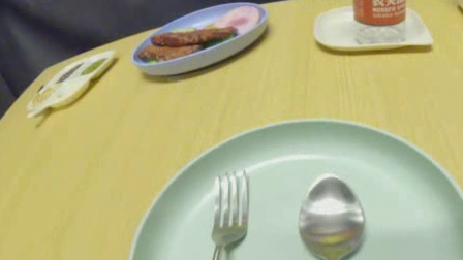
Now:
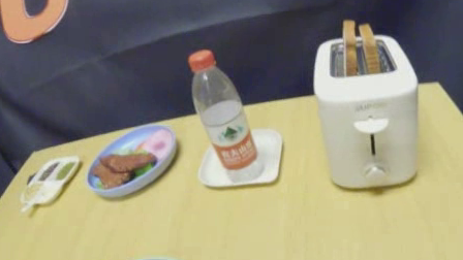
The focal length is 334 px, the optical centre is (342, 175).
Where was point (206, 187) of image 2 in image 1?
[327, 52]
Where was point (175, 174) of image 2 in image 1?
[268, 47]
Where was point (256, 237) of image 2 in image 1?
[437, 102]
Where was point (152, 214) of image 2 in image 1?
[247, 87]
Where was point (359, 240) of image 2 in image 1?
out of view
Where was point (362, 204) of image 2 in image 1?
out of view
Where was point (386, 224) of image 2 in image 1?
out of view
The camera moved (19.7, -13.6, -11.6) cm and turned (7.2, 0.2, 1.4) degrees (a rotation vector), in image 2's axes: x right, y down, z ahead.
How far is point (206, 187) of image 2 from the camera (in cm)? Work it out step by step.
In image 1: (327, 52)
Lens distortion: too large to triangulate
Depth by eye ≈ 50.5 cm
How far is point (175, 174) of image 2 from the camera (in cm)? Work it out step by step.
In image 1: (268, 47)
Lens distortion: too large to triangulate
Depth by eye ≈ 54.0 cm
